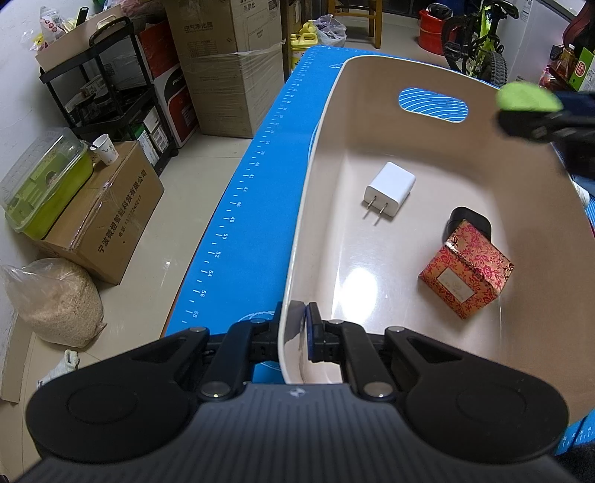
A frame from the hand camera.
> Please give distance of the white plug charger seen at x=391, y=185 from the point at x=94, y=282. Answer in mm.
930
> Which lies at the greater depth: the white plug charger seen at x=391, y=185 or the blue mat seen at x=260, y=156?
blue mat
> Where along the depth axis is the bicycle seen at x=479, y=40, counting from the camera? Answer in mm.
681
> What's the distance to the red bucket seen at x=431, y=29 from the camera position? Answer in mm.
1439
